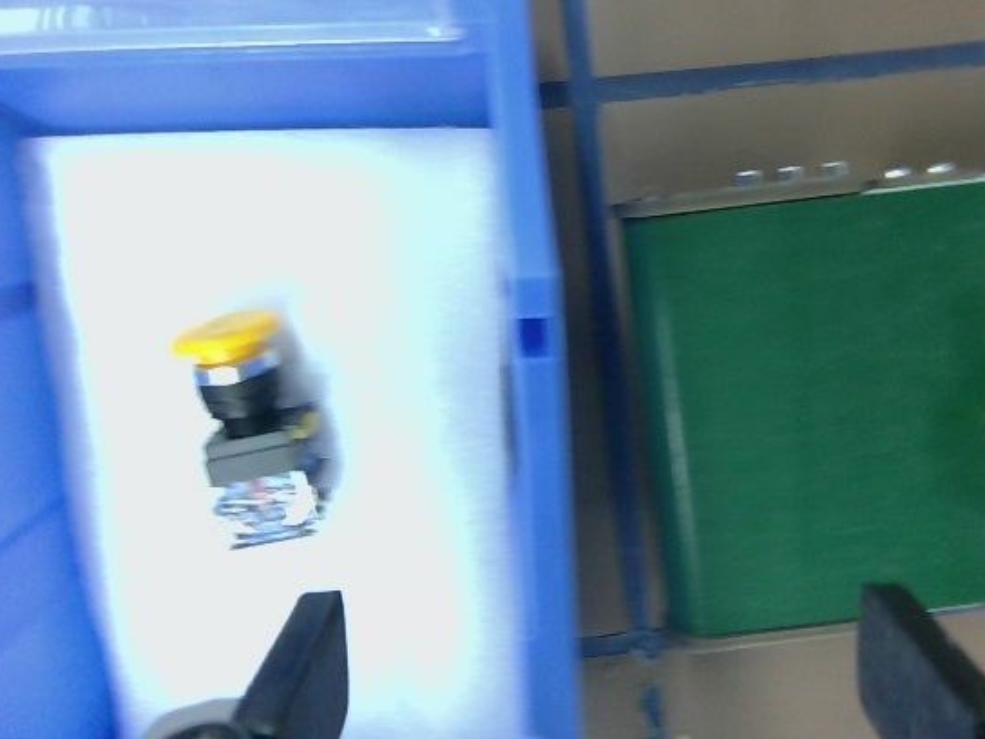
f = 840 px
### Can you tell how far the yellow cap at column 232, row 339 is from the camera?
28.2 cm

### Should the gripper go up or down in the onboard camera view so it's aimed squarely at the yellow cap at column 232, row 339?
Up

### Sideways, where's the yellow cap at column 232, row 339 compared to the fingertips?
Left by 11.3 cm

